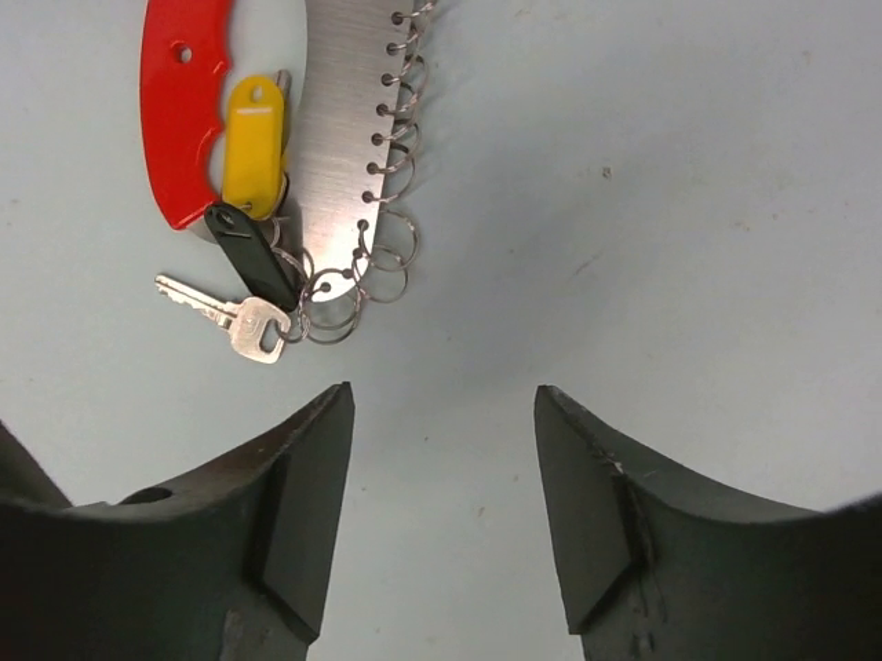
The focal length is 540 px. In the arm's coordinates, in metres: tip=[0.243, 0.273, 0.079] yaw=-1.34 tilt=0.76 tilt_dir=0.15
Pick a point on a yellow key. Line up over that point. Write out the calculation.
Yellow key: at (255, 109)
Spot straight below the gripper: (433, 356)
Offset right in the image ≈ -0.060 m
Offset up in the image ≈ 0.090 m
Image right, in the arm's axes = (cos(yaw), sin(yaw)) = (cos(-1.34), sin(-1.34)) = (0.229, -0.973)
Image up, in the arm's axes = (-sin(yaw), cos(yaw)) = (0.973, 0.229)
Move = offset right × image right + offset up × image up = -0.060 × (0.229, -0.973) + 0.090 × (0.973, 0.229) = (0.074, 0.079) m
New position = tip + move = (0.243, 0.273) + (0.074, 0.079) = (0.317, 0.352) m
Distance to move = √(0.074² + 0.079²) = 0.108 m
Already lined up (within 0.02 m)? 0.108 ≥ 0.02, so no
